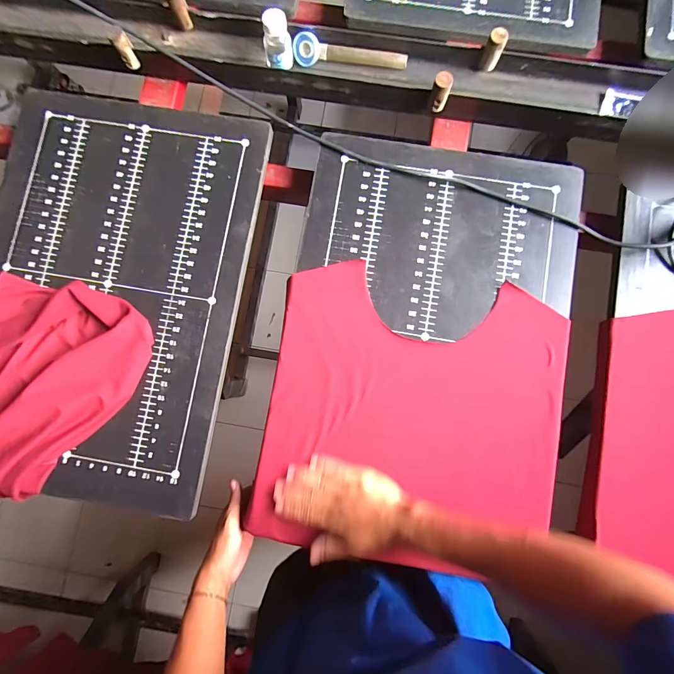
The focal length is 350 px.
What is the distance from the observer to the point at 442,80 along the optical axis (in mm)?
493

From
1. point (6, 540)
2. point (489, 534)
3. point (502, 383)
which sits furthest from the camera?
point (6, 540)

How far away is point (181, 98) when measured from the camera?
0.602 m

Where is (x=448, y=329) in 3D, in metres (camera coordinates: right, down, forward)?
(0.160, -0.010, 0.508)

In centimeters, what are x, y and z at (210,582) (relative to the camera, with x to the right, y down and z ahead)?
(-16.6, 32.2, 46.1)

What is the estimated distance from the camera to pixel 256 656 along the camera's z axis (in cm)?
49.9

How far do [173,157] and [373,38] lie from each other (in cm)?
35.6

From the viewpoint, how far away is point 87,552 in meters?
1.400

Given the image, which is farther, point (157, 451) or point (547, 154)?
point (547, 154)

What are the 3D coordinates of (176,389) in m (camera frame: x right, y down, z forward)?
(-0.232, 0.076, 0.510)

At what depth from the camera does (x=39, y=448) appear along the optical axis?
48.2cm

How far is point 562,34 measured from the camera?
56.4 centimetres

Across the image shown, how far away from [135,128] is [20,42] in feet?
0.760

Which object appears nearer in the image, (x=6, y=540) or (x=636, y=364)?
(x=636, y=364)

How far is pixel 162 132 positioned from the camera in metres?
0.555

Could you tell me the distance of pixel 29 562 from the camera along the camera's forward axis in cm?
141.0

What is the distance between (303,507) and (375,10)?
0.775m

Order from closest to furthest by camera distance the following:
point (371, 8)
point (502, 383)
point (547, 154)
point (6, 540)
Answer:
point (502, 383) < point (371, 8) < point (547, 154) < point (6, 540)

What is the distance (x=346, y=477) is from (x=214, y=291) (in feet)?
1.066

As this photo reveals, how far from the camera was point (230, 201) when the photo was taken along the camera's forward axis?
53.8 cm

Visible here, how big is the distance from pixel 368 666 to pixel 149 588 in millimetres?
1420

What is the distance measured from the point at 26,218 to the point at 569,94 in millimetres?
870

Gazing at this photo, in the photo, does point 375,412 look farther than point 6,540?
No
